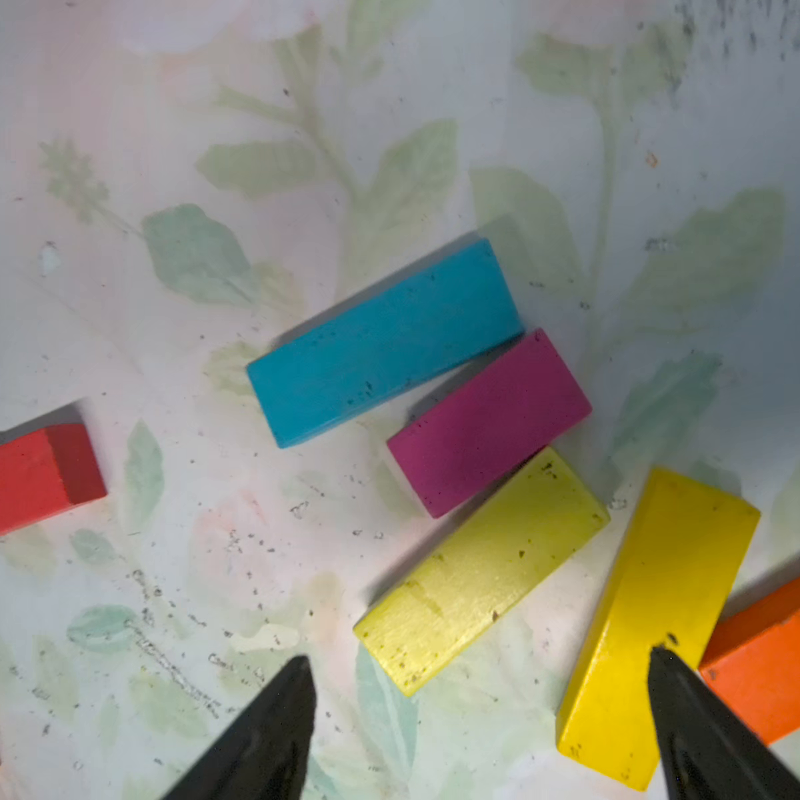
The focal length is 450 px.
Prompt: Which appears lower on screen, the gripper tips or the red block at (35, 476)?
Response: The gripper tips

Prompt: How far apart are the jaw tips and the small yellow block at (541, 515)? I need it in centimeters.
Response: 5.3 cm

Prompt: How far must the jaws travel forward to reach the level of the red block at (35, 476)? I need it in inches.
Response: 3.0 in

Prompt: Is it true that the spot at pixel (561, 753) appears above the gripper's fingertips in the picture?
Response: No

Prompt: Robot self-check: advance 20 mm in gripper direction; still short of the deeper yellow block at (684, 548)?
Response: Yes

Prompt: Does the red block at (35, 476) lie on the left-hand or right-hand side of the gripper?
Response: Left

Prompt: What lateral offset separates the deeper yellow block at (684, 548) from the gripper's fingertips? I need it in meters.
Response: 0.063 m to the right

